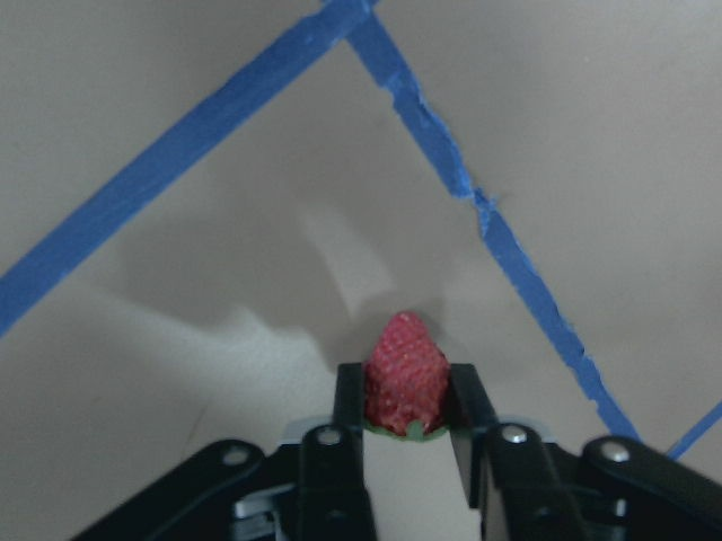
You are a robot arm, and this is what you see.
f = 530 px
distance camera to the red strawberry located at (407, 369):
14.5 centimetres
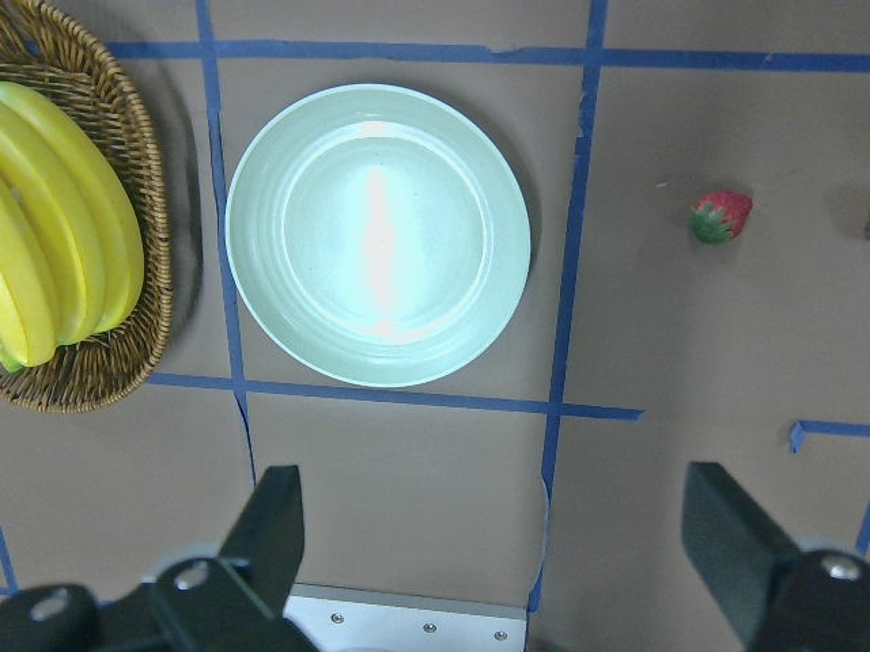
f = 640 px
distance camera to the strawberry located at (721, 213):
37.3 centimetres
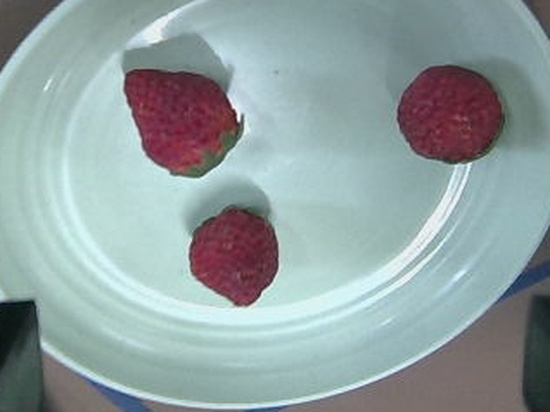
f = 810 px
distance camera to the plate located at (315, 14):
24.6 centimetres
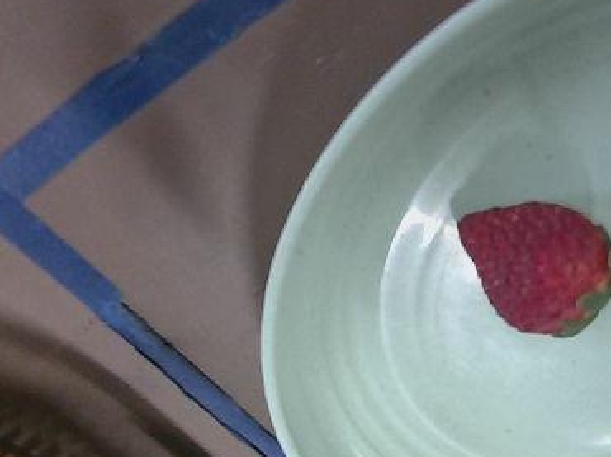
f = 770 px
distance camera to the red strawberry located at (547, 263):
18.7 centimetres
